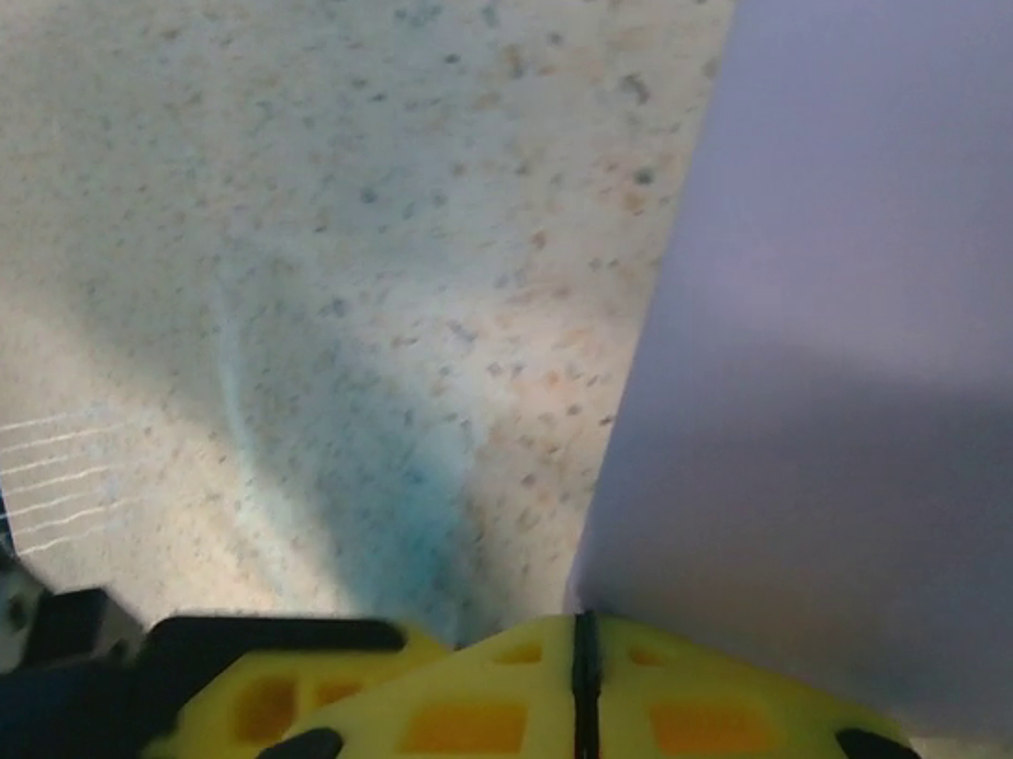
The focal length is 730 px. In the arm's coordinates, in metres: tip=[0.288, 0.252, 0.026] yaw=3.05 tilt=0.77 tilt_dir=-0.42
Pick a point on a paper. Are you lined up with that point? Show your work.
Paper: at (885, 482)
Going straight down, the gripper lands at: (665, 602)
Offset right in the image ≈ 0.032 m
Offset up in the image ≈ 0.028 m
Image right, in the arm's axes = (cos(yaw), sin(yaw)) = (cos(3.05), sin(3.05)) = (-0.996, 0.091)
Image up, in the arm's axes = (-sin(yaw), cos(yaw)) = (-0.091, -0.996)
Move = offset right × image right + offset up × image up = 0.032 × (-0.996, 0.091) + 0.028 × (-0.091, -0.996) = (-0.034, -0.025) m
Goal = tip + move = (0.288, 0.252) + (-0.034, -0.025) = (0.254, 0.227) m
Length of the move = √((-0.034)² + (-0.025)²) = 0.042 m
Lined up (within 0.02 m)? 0.042 ≥ 0.02, so no
